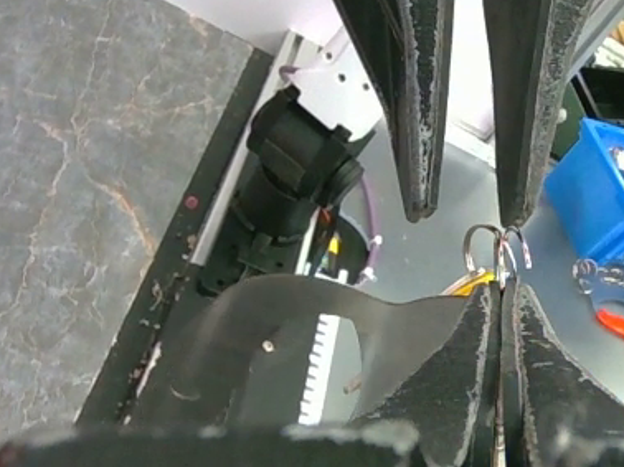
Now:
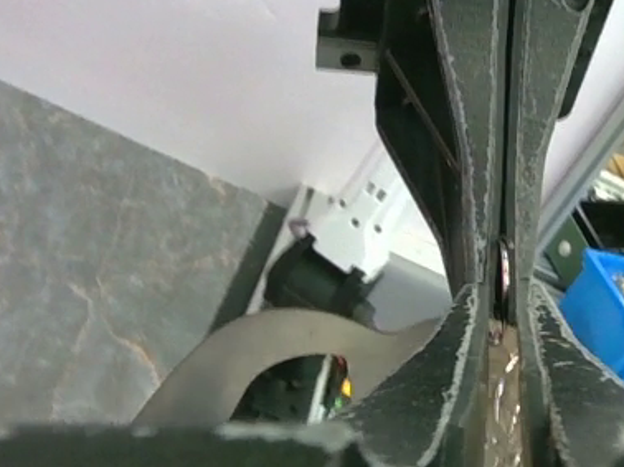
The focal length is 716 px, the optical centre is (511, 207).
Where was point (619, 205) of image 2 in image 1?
[619, 73]
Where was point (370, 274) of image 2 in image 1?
[357, 134]
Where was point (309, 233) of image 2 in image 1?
[294, 85]
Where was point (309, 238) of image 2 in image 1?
[293, 91]
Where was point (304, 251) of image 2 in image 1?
[288, 104]
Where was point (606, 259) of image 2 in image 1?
[603, 129]
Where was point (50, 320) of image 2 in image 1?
[23, 161]
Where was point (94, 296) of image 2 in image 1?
[69, 138]
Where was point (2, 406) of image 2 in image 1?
out of view
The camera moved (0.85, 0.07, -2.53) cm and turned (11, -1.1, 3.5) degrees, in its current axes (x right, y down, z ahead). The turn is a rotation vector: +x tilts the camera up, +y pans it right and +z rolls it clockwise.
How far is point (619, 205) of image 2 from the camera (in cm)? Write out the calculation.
Same point in image 1: (619, 73)
Lens distortion: small
Corrected for the turn = (619, 73) rotated by (-11, 1.1, -3.5) degrees = (627, 205)
Parallax in x = 627 - 619 = 8 px, too small to triangulate
Depth by eye ≈ 115.0 cm
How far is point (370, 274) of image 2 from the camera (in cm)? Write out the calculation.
Same point in image 1: (357, 134)
Lens distortion: small
Corrected for the turn = (357, 134) rotated by (-11, 1.1, -3.5) degrees = (371, 281)
Parallax in y = 281 - 274 = 7 px, too small to triangulate
Depth by eye ≈ 58.1 cm
